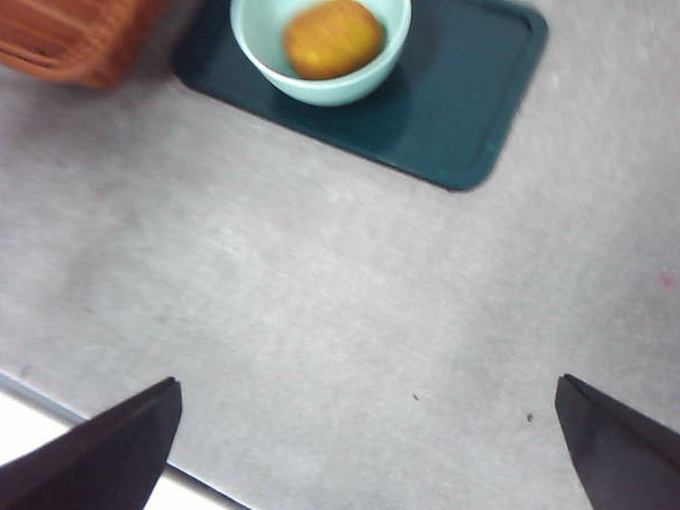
tool tip to the dark teal tray near (x=435, y=124) along axis ... 11.7 in
gripper lateral delta to the bowl near (x=260, y=22) ... left by 3.0 in
shift to point the gripper at the dark teal tray near (x=435, y=124) ... right by 2.0 in and up by 1.4 in
required vertical fingertip shift to the bowl near (x=260, y=22), wrist frame ... up by 4.1 in
